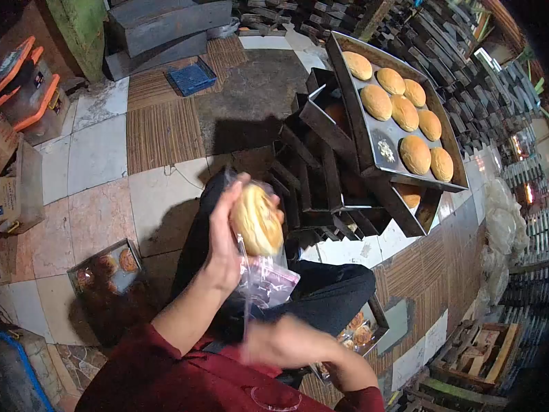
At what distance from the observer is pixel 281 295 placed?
52.0 centimetres

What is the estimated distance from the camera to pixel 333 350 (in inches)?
9.32

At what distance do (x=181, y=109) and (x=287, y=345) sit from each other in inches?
43.66

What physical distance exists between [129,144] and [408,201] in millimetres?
1141

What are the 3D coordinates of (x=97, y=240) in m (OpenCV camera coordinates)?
(-0.782, 0.157, 0.686)

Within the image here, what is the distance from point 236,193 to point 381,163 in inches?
11.99

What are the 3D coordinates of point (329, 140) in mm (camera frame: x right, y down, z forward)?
(125, -143, 440)

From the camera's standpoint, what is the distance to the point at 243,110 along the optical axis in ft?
3.383

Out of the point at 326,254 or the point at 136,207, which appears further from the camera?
the point at 326,254

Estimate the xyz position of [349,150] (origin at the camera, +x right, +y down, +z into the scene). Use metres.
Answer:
(0.164, -0.119, 0.428)

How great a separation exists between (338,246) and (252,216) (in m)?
0.876

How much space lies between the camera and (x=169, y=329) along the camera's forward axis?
9.62 inches

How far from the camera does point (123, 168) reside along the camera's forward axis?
0.796 meters

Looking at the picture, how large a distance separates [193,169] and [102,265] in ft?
2.033

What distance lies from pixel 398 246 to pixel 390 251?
3.44 inches

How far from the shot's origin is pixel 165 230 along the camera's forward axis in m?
0.816

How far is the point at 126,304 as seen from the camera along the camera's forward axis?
673 millimetres

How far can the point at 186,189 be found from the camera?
2.851 feet

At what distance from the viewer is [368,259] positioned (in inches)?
41.21
